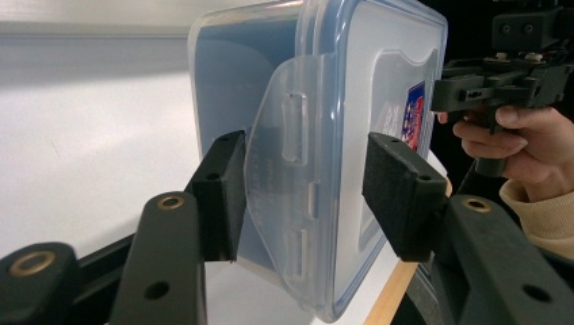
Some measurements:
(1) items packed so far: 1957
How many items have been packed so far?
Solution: So far, 1957 items have been packed.
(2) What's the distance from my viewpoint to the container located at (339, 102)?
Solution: 99 mm
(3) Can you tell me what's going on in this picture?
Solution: A clear plastic box with a blue rim and clip-down flaps sits between the two black jaws of a gripper in the foreground. Behind it is a plain white surface with a light wooden edge. At the right, a person's hand in a tan sleeve is holding another black gripper-like device.
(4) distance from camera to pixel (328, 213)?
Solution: 111 mm
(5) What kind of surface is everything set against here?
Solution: A plain white surface
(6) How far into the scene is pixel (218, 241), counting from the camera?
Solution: 85 mm
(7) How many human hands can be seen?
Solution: One
